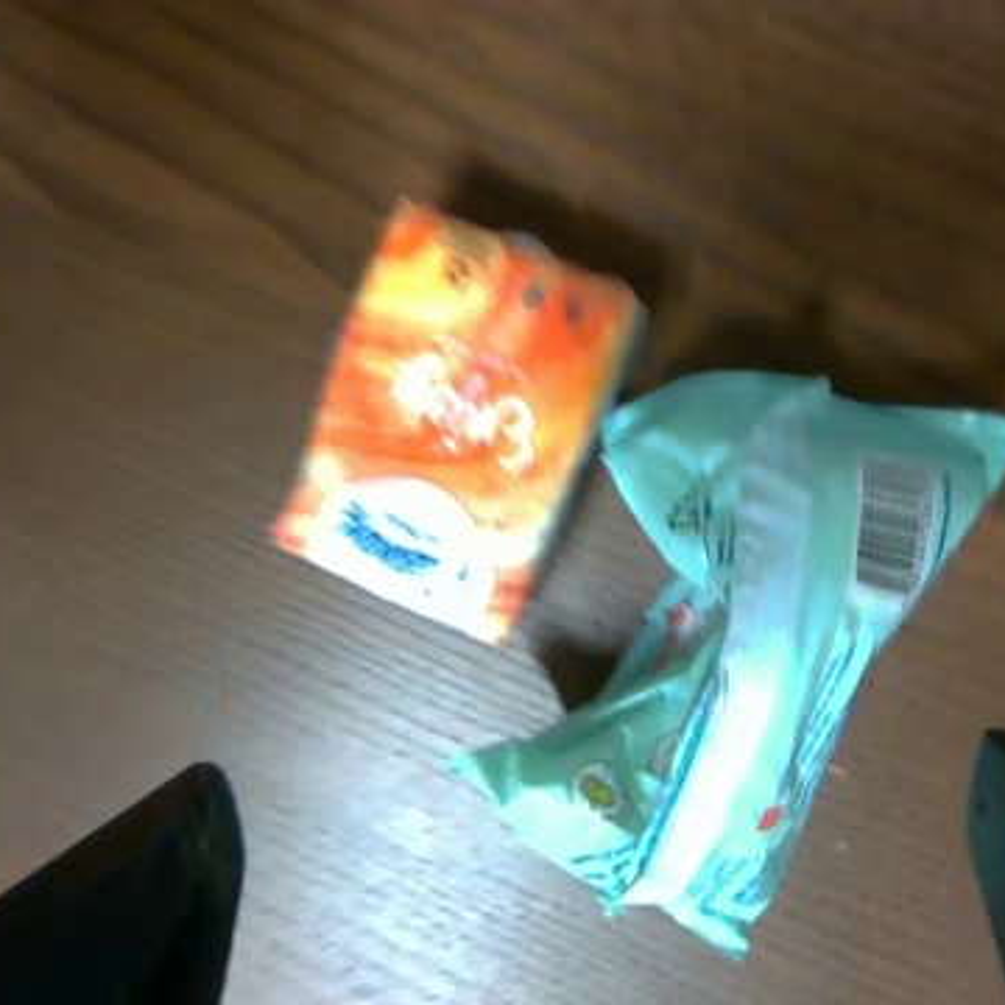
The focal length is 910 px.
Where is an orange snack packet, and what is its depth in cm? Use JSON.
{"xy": [487, 336], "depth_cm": 17.0}
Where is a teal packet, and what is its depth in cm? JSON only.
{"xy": [802, 492], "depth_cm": 15.8}
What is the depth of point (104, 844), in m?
0.075
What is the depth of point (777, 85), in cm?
18.8
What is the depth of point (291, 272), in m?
0.204
